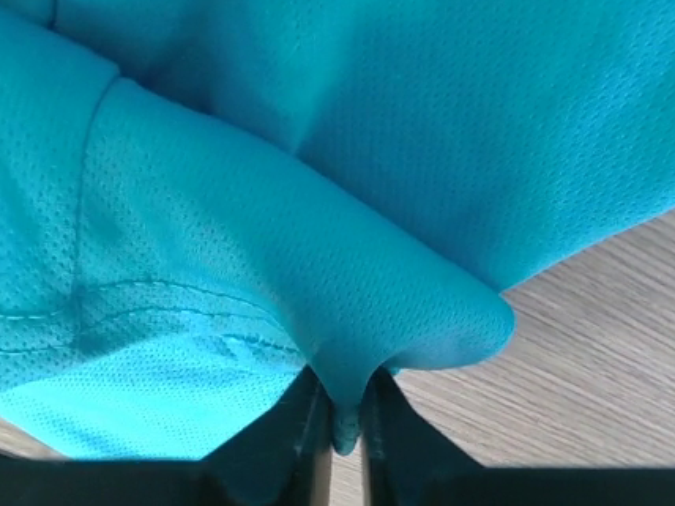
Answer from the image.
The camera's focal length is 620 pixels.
1. Estimate, in the real 3D scene, the distance from the surface at (180, 251) to the surface at (562, 286).
[A] 78 millimetres [B] 48 millimetres [C] 29 millimetres [D] 126 millimetres
A
2. What's the depth to the surface at (535, 137)?
[A] 835 millimetres [B] 413 millimetres [C] 204 millimetres [D] 101 millimetres
D
3. How far from the camera would you say the surface at (360, 486) is?
[A] 64 millimetres [B] 116 millimetres [C] 35 millimetres [D] 210 millimetres
D
4. What's the distance from my viewpoint to the surface at (180, 251)?
[A] 115 millimetres [B] 70 millimetres [C] 43 millimetres [D] 27 millimetres
A
5. Which of the surface at (122, 185) and the surface at (507, 421) is at the front, depth-wise?
[A] the surface at (507, 421) [B] the surface at (122, 185)
B
6. In terms of depth, which comes first from the camera: the surface at (459, 166) or the surface at (562, 286)?
[A] the surface at (562, 286) [B] the surface at (459, 166)
B
7. Measure the straight-line distance from the surface at (122, 185) to the surface at (459, 166).
[A] 59 millimetres [B] 90 millimetres
A
